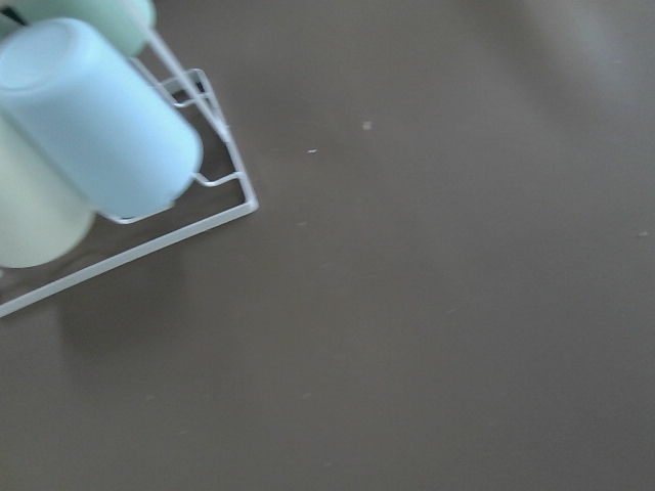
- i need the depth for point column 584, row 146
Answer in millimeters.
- 356 millimeters
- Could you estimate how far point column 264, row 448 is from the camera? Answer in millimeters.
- 337 millimeters
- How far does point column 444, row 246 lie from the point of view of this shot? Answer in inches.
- 13.9 inches
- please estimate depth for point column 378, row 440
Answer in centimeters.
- 32.6 centimeters
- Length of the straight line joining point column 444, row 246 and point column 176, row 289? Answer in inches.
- 8.3 inches
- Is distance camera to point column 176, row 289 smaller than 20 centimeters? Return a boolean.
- false
